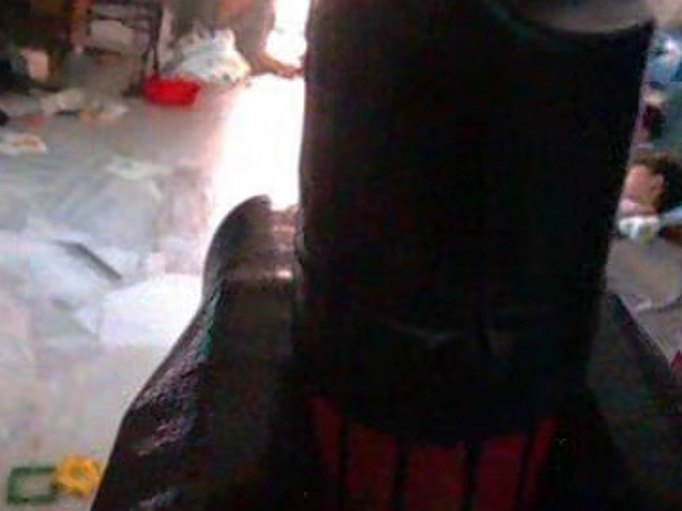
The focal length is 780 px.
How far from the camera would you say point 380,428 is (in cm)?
6.3

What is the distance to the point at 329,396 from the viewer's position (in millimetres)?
63

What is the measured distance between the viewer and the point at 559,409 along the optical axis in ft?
0.21

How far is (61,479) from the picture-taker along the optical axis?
1214 millimetres

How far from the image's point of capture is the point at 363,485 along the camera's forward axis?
0.211 ft

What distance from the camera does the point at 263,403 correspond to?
6.3 cm

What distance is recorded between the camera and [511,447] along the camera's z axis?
0.206 feet
